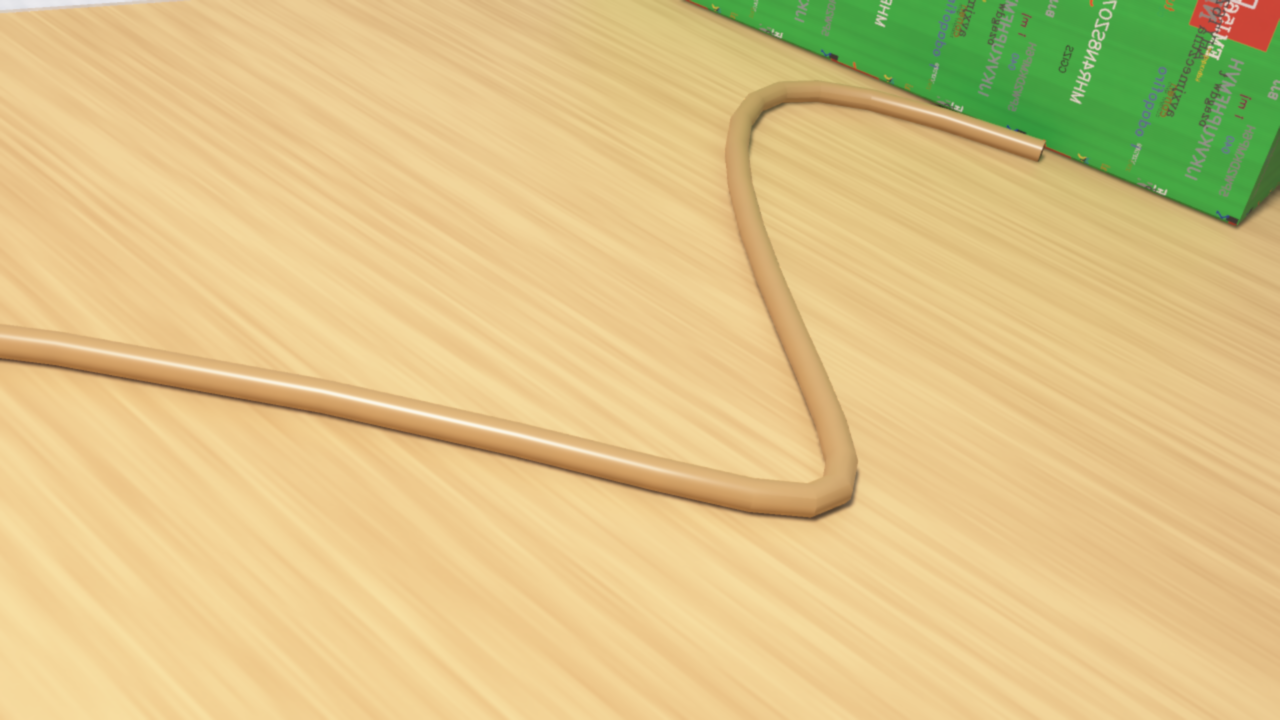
Which one is deeper in the image, pixel (x=816, y=87) or pixel (x=631, y=277)?
Pixel (x=816, y=87)

Distance from camera: which is greater, pixel (x=753, y=247) or pixel (x=1168, y=9)?
Pixel (x=1168, y=9)

Which is more close to camera, pixel (x=1260, y=14) or pixel (x=148, y=354)?
Pixel (x=148, y=354)

